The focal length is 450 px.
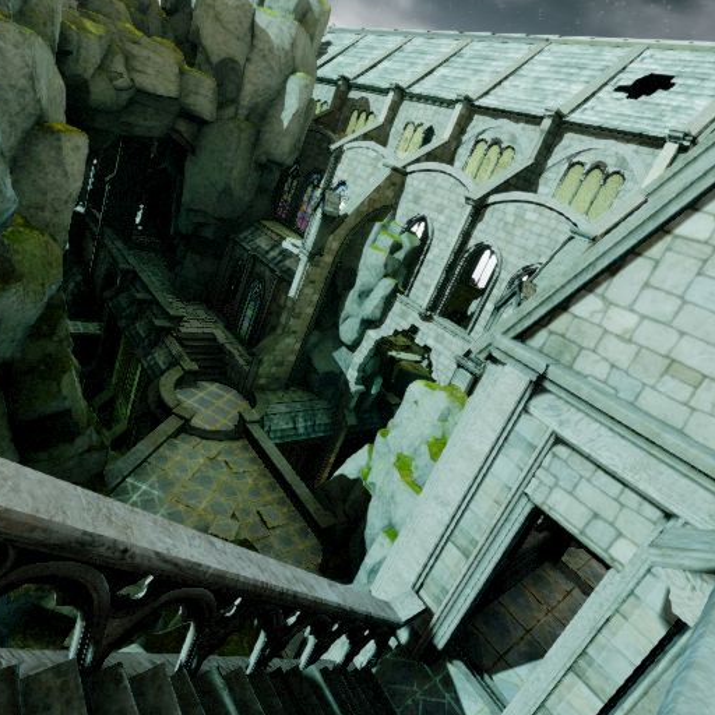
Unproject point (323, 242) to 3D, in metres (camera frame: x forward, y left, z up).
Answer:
(24.18, 1.92, 6.42)

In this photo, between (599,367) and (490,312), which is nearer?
(599,367)

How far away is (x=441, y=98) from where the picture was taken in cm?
2835

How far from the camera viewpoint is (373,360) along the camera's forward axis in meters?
28.9

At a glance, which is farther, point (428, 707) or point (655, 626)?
point (428, 707)

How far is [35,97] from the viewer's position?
13.2 m

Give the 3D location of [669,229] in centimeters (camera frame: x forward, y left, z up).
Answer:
(532, -366, 152)

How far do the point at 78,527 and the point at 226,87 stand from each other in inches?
1226

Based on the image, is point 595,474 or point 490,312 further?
point 490,312

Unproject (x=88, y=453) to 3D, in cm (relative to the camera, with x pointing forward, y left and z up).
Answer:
(1573, 955, -335)

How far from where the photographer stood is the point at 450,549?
721 centimetres

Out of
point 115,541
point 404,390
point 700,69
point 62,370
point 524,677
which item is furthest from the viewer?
point 404,390

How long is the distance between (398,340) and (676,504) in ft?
124

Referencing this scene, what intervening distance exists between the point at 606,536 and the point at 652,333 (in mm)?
2546

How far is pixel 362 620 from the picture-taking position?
587 centimetres

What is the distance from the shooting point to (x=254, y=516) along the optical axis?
63.7 feet

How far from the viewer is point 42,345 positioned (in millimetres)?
14432

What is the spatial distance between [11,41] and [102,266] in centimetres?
2916

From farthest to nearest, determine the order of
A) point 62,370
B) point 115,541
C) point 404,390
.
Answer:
point 404,390
point 62,370
point 115,541

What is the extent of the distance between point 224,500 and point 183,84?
76.1 feet

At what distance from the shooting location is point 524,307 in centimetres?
631

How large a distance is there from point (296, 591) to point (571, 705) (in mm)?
4342

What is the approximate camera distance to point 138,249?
39501 mm
